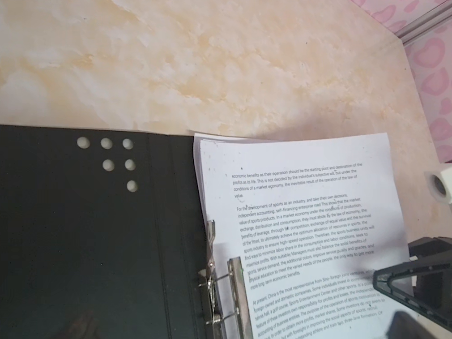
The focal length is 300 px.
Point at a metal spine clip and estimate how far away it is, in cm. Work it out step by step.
Pixel: (238, 307)
Edges: (205, 324), (249, 318)
Size in the image = √((249 - 205)² + (324 - 318)²) = 44 px
Physical size ≈ 3.3 cm
Depth = focal length · physical size / size in the image = 300 · 3.3 / 44 = 22.5 cm
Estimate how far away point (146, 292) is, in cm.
20.0
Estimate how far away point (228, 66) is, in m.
0.320
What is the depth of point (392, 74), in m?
0.652
